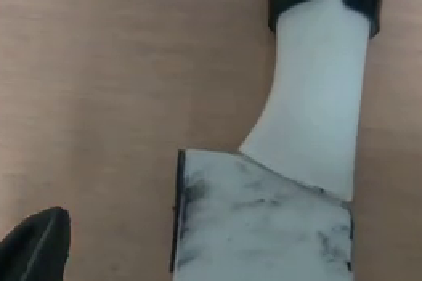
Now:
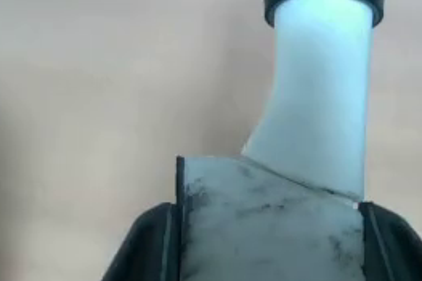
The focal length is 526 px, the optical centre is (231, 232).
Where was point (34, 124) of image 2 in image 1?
out of view
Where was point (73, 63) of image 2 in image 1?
out of view
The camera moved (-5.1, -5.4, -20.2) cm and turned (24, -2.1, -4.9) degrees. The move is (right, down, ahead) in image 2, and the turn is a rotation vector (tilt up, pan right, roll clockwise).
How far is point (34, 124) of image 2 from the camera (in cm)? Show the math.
Same point in image 1: out of view, so can't triangulate
Depth ≈ 42.1 cm
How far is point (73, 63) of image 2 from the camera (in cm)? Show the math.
Same point in image 1: out of view, so can't triangulate
Depth ≈ 45.3 cm
